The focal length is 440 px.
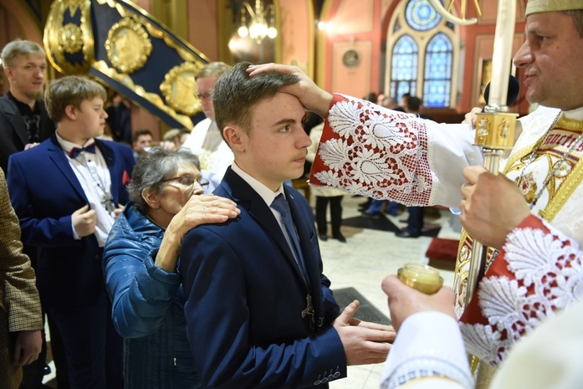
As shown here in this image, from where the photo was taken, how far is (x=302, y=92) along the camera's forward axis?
50.5 inches

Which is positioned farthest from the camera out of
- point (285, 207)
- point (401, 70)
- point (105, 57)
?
point (401, 70)

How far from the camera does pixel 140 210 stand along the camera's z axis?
75.3 inches

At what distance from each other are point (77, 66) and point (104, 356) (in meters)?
4.48

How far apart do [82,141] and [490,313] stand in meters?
2.34

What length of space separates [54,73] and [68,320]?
11750mm

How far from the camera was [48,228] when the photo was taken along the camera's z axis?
2206mm

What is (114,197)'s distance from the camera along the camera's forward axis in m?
2.60

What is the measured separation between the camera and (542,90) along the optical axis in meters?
1.04

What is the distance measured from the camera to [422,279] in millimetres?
886

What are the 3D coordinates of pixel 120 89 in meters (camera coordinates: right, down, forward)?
(-2.15, -1.33, 5.55)

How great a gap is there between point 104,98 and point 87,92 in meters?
0.16

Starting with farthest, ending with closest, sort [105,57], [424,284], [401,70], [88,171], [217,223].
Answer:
[401,70], [105,57], [88,171], [217,223], [424,284]

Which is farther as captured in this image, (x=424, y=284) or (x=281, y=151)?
(x=281, y=151)

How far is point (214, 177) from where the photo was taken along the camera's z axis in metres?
2.59

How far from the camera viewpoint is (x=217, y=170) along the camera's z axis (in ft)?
9.18

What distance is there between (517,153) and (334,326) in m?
0.72

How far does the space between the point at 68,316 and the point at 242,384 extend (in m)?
1.69

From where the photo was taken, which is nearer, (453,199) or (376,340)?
(376,340)

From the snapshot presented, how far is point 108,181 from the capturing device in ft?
8.53

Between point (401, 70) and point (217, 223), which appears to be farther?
point (401, 70)

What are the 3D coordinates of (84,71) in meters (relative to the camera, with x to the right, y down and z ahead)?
(-2.71, -1.60, 5.74)

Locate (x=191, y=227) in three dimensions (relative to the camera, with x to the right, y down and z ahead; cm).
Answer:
(-26, 9, 114)
